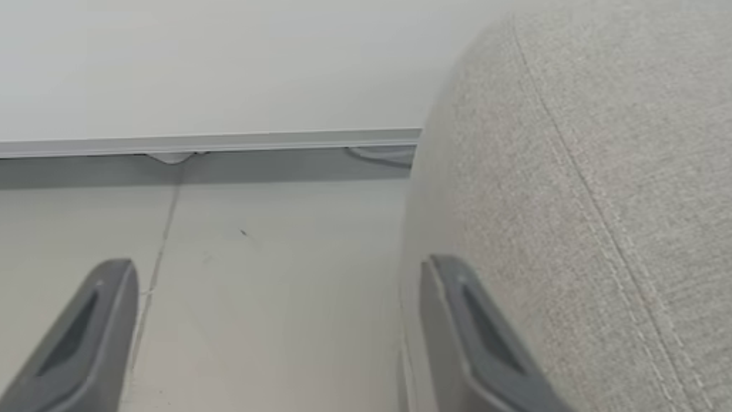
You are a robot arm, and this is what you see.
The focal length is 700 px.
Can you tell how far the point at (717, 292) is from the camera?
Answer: 8.5in or so.
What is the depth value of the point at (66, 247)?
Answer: Somewhere near 28.6in.
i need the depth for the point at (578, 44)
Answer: The depth is 13.4in.
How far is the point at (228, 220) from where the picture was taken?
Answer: About 30.6in from the camera.
